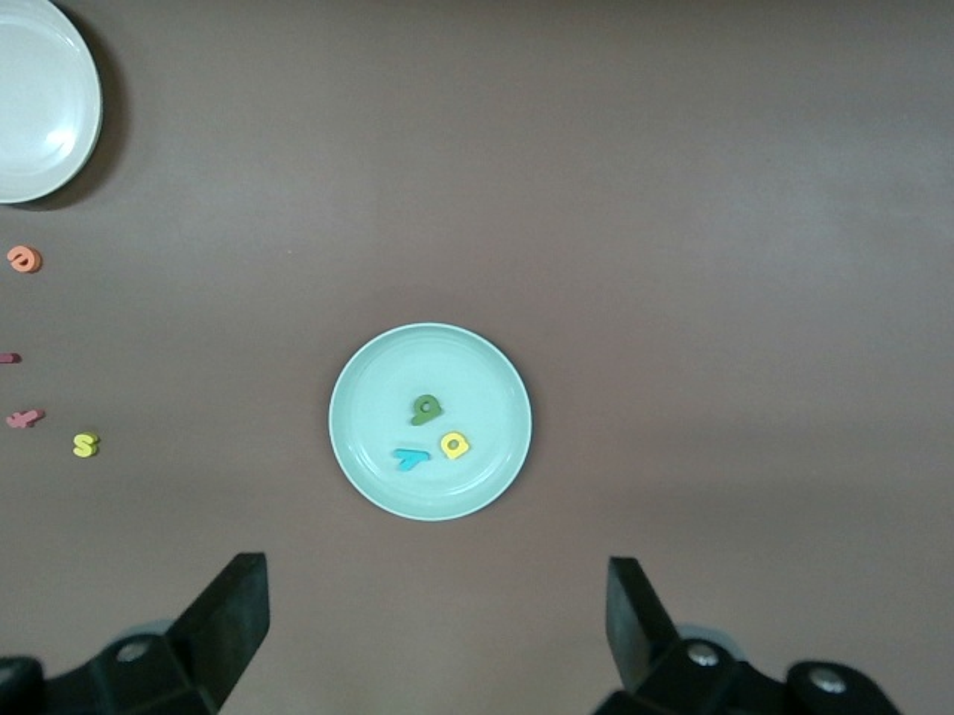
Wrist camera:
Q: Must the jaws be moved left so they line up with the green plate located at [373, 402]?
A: yes
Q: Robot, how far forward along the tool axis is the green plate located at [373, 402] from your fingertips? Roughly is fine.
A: 16 in forward.
